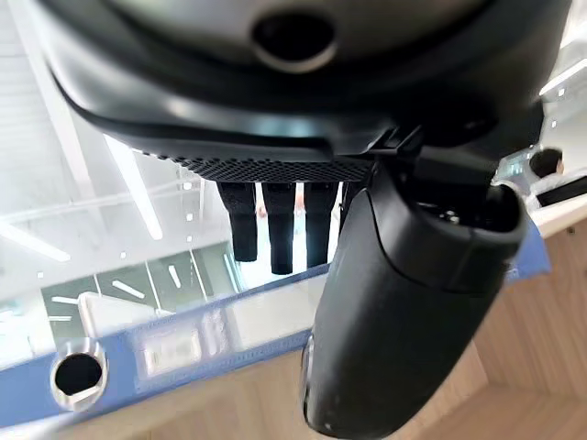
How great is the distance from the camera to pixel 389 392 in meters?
0.07

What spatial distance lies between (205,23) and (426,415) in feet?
2.13

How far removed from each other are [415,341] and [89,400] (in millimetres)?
140

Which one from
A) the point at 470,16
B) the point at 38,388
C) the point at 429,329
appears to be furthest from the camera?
the point at 38,388

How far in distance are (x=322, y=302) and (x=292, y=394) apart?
1.561 feet

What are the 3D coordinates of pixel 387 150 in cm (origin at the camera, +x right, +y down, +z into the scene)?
(1.7, -1.7, 6.0)

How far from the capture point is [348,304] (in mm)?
69

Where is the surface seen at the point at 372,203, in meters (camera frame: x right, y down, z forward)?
(0.014, -0.006, 0.062)

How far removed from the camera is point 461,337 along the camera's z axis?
0.06m

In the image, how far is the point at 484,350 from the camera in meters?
0.59

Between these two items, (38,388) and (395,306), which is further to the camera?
(38,388)

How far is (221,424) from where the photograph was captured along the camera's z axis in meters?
0.45

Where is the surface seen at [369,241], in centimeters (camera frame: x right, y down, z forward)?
(1.4, 0.2, 6.2)

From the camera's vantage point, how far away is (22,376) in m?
0.12

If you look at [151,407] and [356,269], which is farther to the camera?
[151,407]

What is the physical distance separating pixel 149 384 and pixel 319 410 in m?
0.08

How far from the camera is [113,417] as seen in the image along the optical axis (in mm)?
124

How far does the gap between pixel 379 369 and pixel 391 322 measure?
0.02 m

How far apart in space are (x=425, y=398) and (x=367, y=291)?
37mm

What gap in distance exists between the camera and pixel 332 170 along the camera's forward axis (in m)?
0.08

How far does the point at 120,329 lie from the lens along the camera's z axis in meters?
0.13

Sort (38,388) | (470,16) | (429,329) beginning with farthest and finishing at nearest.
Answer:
(38,388) → (429,329) → (470,16)

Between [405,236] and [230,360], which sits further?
[230,360]
